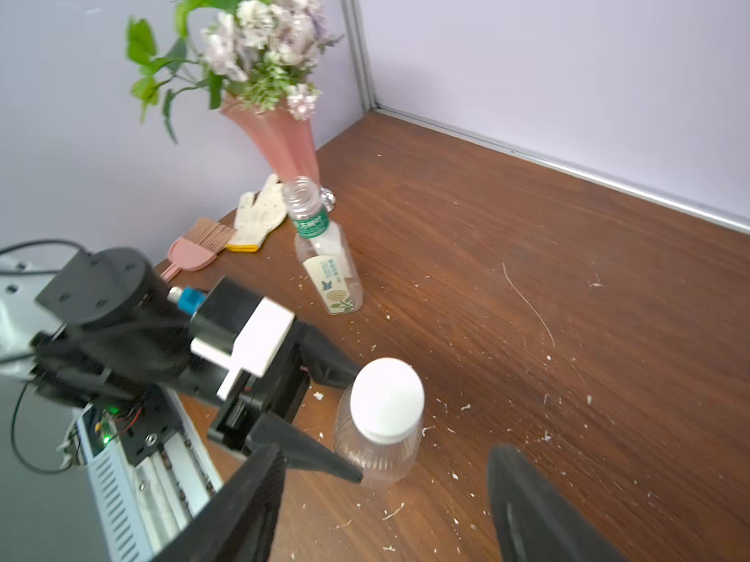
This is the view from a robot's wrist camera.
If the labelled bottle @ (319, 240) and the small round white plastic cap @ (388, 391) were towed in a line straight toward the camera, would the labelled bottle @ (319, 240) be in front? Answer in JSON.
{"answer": "no"}

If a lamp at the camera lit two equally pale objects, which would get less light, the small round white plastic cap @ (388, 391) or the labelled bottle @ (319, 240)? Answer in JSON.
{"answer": "the labelled bottle"}

